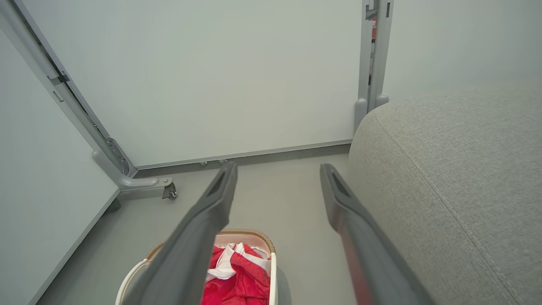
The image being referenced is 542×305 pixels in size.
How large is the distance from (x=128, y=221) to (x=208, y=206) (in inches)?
36.00

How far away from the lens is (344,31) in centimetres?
59.3

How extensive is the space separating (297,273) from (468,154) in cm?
44.2

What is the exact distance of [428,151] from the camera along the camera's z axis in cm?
29.4

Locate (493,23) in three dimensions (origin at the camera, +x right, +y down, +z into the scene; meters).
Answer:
(0.640, -0.411, 0.547)

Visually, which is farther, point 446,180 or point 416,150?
point 416,150

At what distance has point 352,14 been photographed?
56.7cm

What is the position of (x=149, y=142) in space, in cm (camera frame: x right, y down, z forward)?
(-51.0, -10.1, 85.6)

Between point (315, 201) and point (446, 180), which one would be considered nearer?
point (446, 180)

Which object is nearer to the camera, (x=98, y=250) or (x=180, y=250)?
(x=180, y=250)

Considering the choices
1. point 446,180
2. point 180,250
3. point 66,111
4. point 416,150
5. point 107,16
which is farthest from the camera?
point 66,111

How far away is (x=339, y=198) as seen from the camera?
8.2 cm

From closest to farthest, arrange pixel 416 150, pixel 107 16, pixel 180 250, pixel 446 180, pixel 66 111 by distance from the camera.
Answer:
pixel 180 250, pixel 446 180, pixel 416 150, pixel 107 16, pixel 66 111

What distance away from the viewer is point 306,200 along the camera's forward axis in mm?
716

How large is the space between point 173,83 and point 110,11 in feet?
0.815

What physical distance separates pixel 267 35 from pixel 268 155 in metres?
0.493

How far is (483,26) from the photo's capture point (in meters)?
0.554

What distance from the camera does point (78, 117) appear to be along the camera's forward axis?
707mm

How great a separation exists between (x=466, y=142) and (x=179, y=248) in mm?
367

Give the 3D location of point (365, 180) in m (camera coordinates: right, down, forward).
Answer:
(0.186, 0.027, 0.410)

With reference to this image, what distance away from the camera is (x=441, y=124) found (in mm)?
317

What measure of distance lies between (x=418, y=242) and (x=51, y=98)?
3.230 feet

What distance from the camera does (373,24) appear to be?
582 millimetres
